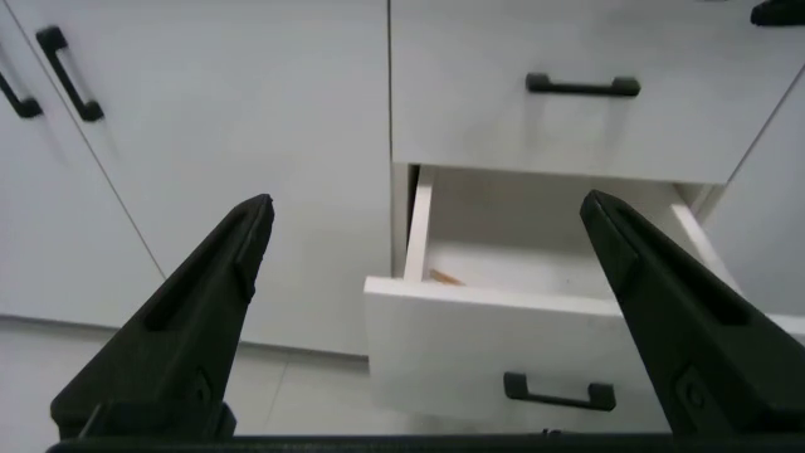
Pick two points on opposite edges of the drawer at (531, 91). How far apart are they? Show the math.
Physical size ≈ 36.2 cm
Edges: (393, 91), (785, 91)
Size in the image = 785 - 393 = 392 px
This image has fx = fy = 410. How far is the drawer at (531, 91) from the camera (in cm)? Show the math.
Distance = focal length * physical size / size in the image = 410 * 36.2 / 392 = 37.9 cm
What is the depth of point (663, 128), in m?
0.404
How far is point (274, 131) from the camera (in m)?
0.450
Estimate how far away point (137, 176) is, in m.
0.515
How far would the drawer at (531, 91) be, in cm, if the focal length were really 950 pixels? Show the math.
Distance = focal length * physical size / size in the image = 950 * 36.2 / 392 = 87.7 cm
